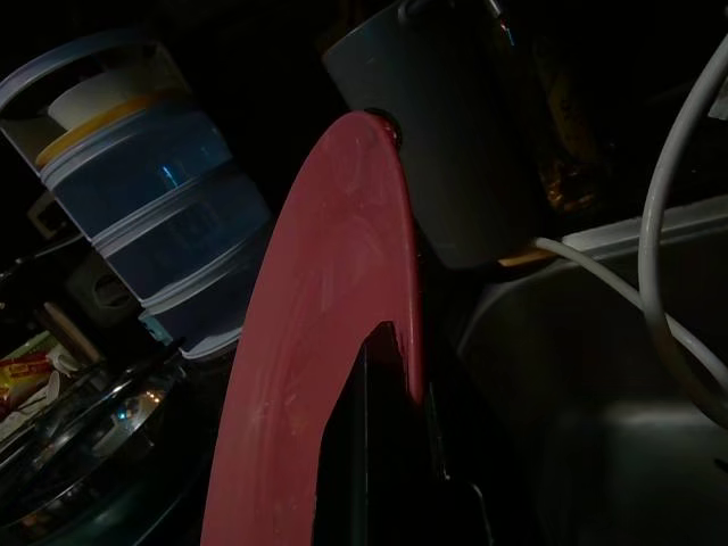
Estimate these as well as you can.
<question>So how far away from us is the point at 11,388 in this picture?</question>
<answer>93.2 centimetres</answer>
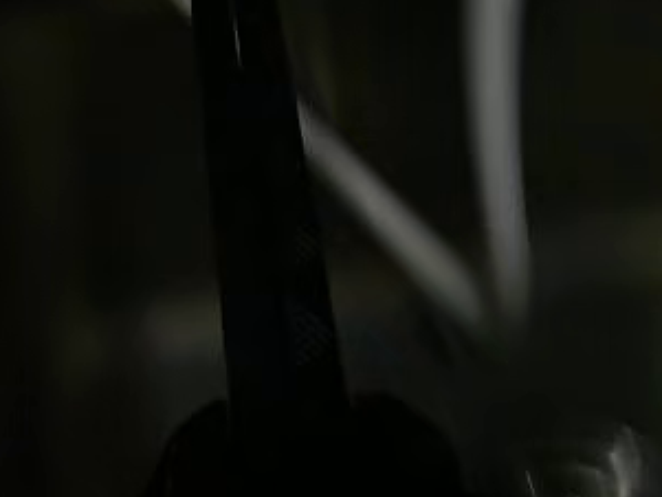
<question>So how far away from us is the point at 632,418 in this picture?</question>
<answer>41.3 centimetres</answer>
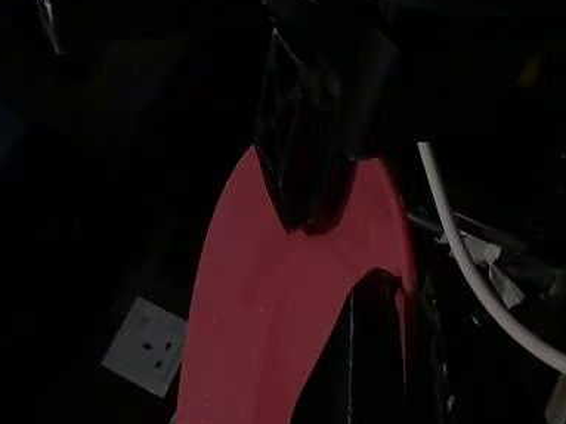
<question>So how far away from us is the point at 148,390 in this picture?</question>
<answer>64.4 centimetres</answer>
